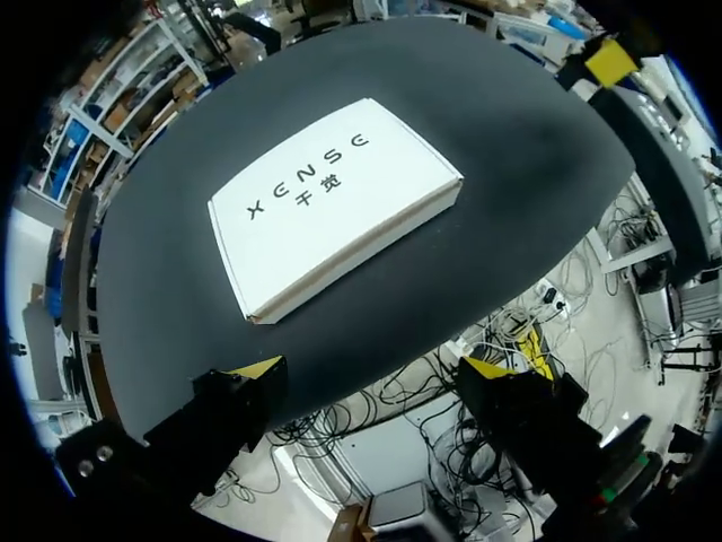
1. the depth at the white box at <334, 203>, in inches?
6.7 inches
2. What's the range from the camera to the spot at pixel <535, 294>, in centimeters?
83.0 centimeters
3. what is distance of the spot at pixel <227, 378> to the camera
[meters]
0.073 meters
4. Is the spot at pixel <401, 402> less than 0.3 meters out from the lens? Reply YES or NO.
NO
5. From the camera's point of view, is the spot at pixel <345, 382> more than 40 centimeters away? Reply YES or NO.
NO
